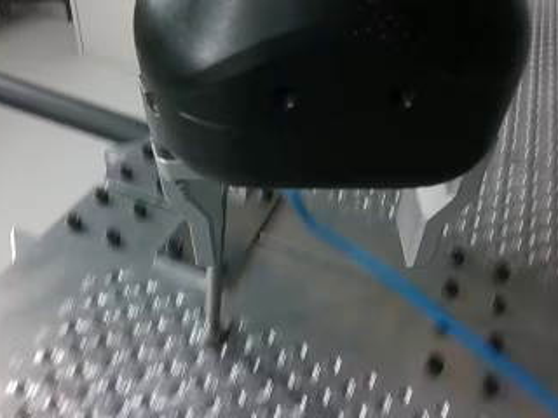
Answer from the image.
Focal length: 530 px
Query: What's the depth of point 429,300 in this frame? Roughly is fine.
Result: About 0.34 m.
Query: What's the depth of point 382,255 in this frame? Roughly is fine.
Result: About 0.36 m.
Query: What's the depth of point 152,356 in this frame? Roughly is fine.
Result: About 0.28 m.
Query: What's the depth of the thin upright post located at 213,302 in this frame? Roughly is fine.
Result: About 0.28 m.
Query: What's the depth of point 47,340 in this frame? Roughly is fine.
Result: About 0.28 m.
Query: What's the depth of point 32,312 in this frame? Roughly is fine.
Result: About 0.30 m.
